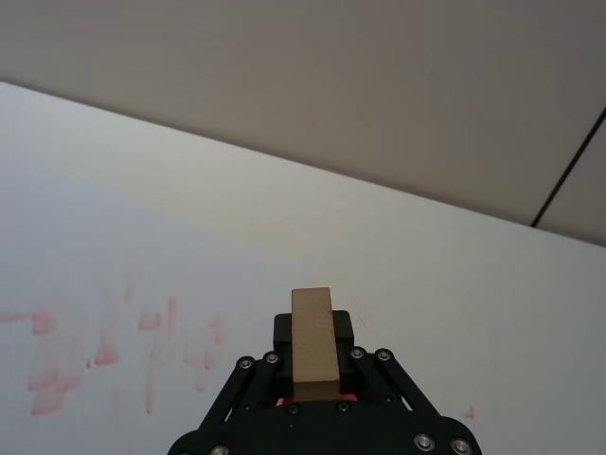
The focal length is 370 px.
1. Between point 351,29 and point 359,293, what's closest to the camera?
point 359,293
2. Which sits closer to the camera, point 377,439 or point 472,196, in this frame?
point 377,439
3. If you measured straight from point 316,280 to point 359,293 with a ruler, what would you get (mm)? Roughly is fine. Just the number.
31
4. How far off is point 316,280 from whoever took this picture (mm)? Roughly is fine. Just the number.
259
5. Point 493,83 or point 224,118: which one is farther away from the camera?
point 224,118
